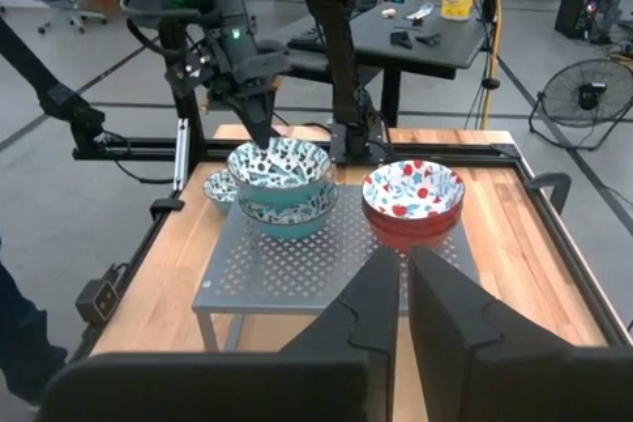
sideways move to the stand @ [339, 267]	Left: 3.8 cm
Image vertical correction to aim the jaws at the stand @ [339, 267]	Down
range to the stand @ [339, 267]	50.3 cm
